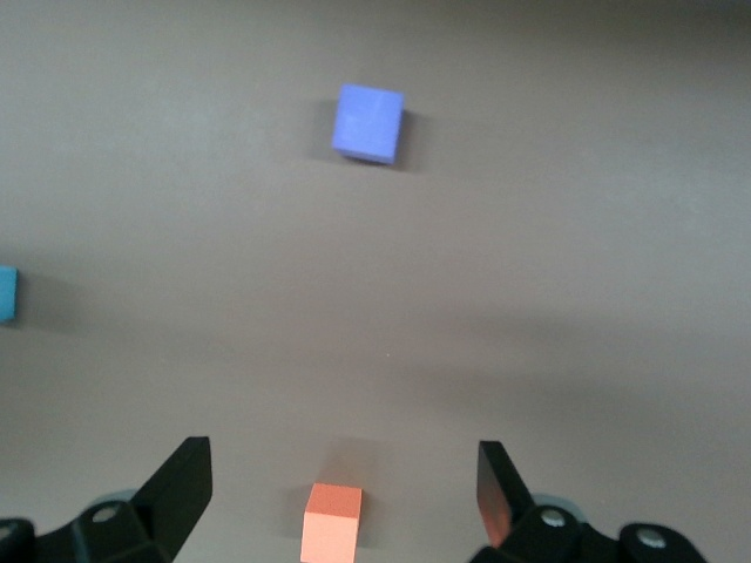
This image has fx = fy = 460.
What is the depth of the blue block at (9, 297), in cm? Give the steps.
Physical span ≈ 6.9 cm
Edges: (9, 266), (9, 323)
Span in pixels = 323 - 266 = 57 px
Distance from the camera = focal length * physical span / span in pixels = 460 * 6.9 / 57 = 55.7 cm
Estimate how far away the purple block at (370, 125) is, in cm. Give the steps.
Physical span ≈ 6.4 cm
Edges: (334, 119), (400, 130)
Span in pixels = sqrt((400 - 334)^2 + (130 - 119)^2) = 67 px
Distance from the camera = focal length * physical span / span in pixels = 460 * 6.4 / 67 = 43.9 cm
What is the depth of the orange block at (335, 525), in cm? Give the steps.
Physical span ≈ 6.2 cm
Edges: (303, 521), (358, 528)
Span in pixels = sqrt((358 - 303)^2 + (528 - 521)^2) = 55 px
Distance from the camera = focal length * physical span / span in pixels = 460 * 6.2 / 55 = 51.9 cm
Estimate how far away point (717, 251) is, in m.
0.492
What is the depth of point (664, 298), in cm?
50.3
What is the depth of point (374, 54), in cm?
47.8
